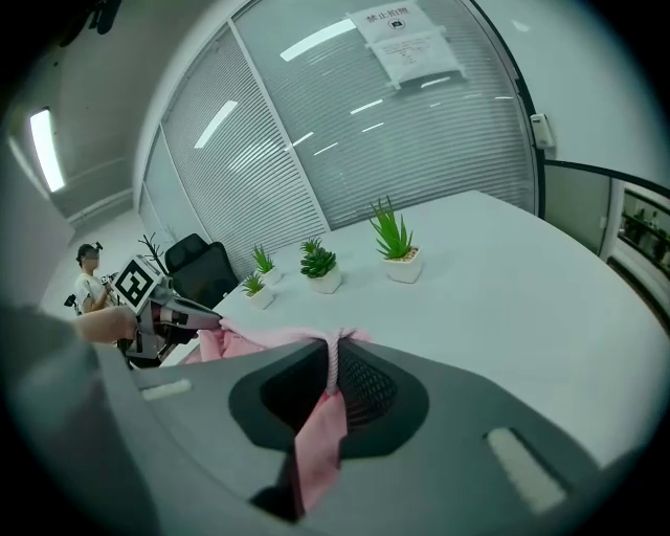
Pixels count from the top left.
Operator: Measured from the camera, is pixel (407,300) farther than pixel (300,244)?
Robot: no
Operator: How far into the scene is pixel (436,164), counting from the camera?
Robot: 536 mm
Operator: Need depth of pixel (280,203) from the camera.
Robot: 841 mm
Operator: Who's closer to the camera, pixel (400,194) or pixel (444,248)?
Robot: pixel (444,248)
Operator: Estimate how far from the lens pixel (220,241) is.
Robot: 1190 mm
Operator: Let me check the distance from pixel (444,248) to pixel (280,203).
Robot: 833 mm
